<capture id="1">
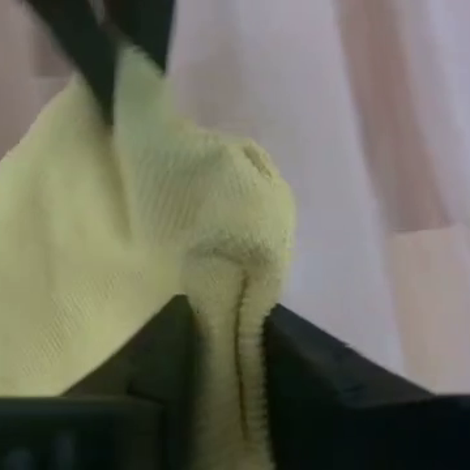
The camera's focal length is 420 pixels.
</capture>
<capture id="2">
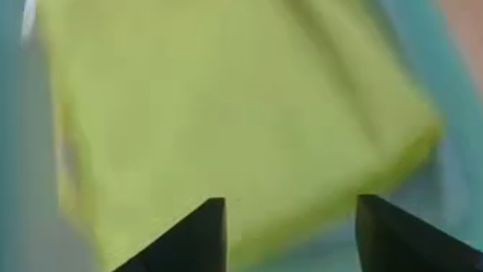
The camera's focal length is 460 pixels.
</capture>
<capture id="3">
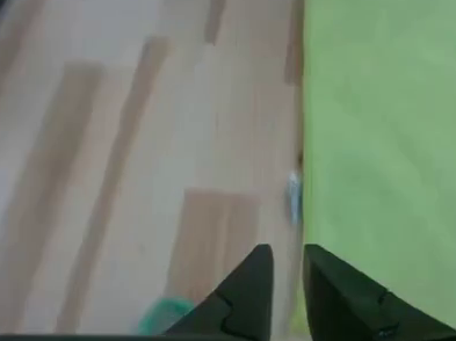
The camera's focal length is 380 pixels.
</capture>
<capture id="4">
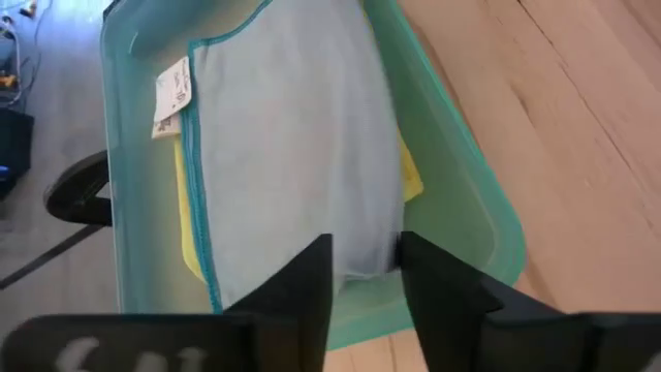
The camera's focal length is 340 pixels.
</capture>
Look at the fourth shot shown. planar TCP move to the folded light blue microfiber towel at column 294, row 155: 3 centimetres left; 1 centimetre up
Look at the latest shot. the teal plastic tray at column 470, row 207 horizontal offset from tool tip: 5 centimetres right
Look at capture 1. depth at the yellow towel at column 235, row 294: 10 centimetres
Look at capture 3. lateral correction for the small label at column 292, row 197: 1 centimetre right
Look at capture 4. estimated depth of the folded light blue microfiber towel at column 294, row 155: 17 centimetres
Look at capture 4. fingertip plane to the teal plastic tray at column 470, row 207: 5 centimetres
